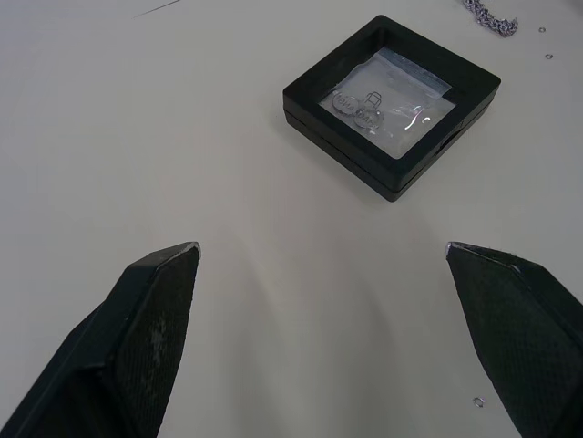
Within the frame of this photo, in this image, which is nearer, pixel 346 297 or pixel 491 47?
pixel 346 297

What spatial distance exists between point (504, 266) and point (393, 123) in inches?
4.23

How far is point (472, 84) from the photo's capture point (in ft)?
0.518

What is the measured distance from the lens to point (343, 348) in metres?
0.132

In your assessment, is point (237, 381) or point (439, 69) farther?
point (439, 69)

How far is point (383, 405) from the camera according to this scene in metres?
0.120

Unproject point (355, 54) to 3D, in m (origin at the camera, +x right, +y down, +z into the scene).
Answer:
(0.031, -0.080, 0.174)

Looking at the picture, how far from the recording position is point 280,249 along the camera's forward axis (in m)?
0.153

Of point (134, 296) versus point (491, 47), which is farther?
point (491, 47)

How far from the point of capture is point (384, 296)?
13.7 cm

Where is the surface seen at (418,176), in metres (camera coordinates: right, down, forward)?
(0.056, -0.019, 0.158)

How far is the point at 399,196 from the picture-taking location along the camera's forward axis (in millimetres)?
156

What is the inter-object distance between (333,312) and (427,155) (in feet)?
0.239

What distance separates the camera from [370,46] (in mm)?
178

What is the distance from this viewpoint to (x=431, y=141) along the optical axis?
0.145m

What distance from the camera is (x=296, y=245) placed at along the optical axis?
0.502 feet

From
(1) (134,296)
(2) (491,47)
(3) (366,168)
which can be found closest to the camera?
(1) (134,296)

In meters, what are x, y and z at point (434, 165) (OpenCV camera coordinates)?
(0.065, -0.024, 0.163)

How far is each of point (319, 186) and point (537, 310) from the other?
111 mm

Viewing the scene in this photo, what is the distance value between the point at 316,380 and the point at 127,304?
8.6 cm

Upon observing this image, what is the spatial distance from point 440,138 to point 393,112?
32 mm

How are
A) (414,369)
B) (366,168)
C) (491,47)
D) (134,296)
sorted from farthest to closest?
(491,47) → (366,168) → (414,369) → (134,296)

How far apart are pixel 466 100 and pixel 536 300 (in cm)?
11.5
